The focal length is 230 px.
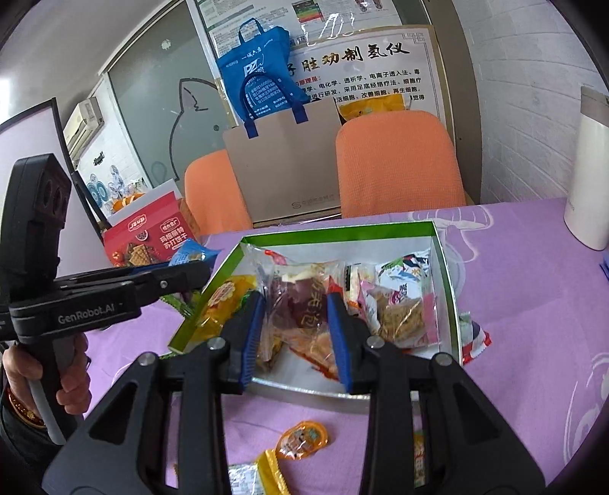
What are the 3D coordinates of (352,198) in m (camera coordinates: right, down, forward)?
(0.168, -0.119, 0.654)

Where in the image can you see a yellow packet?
[267, 476]

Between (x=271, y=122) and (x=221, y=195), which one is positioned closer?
(x=271, y=122)

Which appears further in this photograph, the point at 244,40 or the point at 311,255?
the point at 244,40

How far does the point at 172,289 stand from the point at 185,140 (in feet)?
4.26

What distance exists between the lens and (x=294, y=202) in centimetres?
84.8

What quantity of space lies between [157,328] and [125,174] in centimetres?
170.9

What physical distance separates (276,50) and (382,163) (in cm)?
55.8

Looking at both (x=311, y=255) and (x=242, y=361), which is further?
(x=311, y=255)

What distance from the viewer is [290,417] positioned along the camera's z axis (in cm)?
18.1

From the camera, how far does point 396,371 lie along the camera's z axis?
60 millimetres

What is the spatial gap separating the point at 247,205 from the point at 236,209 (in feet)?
0.20

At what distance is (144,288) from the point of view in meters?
0.11

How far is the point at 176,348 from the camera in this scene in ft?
0.72

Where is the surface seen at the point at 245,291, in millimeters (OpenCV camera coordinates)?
(-56, 59, 259)

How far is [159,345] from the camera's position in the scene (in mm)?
305

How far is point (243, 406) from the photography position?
201 millimetres

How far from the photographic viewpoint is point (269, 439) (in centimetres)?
16.4
